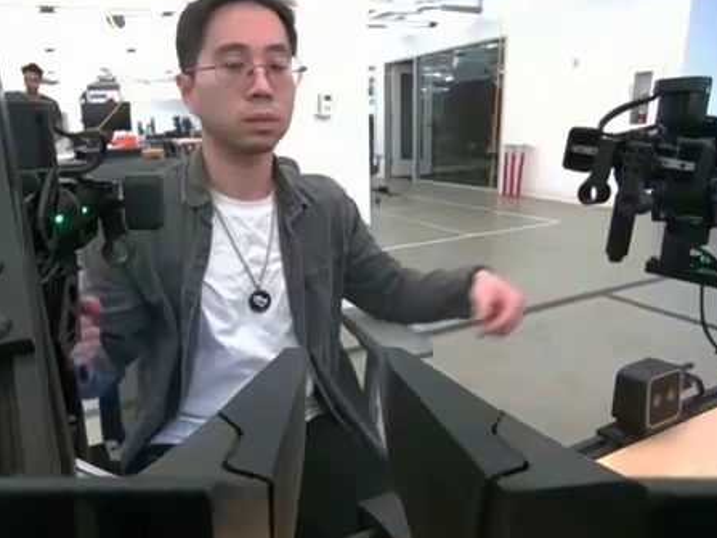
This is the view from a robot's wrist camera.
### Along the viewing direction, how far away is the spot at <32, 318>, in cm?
Somewhere near 13.2 cm.

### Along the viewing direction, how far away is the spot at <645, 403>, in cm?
Somewhere near 41.7 cm.

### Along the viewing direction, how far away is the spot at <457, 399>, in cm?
Somewhere near 8.3 cm.

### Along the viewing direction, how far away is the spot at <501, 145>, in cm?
Somewhere near 554.3 cm.

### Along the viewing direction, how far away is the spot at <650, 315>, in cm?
Somewhere near 289.0 cm.

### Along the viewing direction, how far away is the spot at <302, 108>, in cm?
Somewhere near 247.3 cm.

